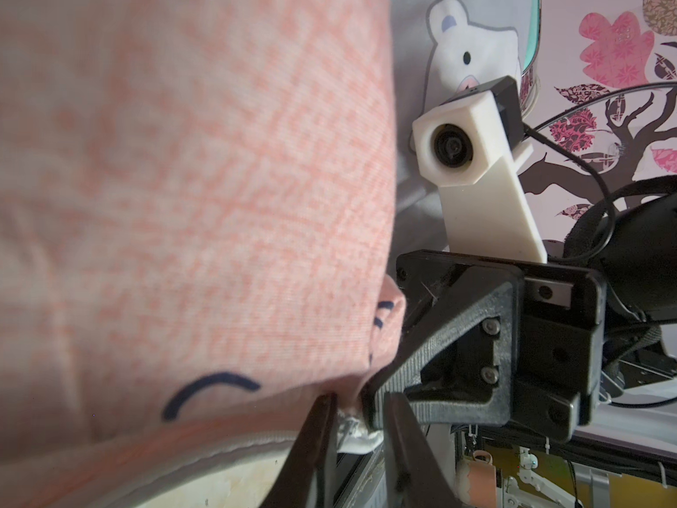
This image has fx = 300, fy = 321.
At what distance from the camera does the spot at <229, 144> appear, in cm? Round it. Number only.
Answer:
5
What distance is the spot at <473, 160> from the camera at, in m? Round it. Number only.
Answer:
0.13
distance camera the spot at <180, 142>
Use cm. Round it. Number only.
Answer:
4
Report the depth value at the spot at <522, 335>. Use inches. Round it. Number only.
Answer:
5
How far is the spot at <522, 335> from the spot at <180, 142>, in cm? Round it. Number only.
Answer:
15
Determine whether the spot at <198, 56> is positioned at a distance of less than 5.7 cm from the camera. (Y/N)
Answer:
Y
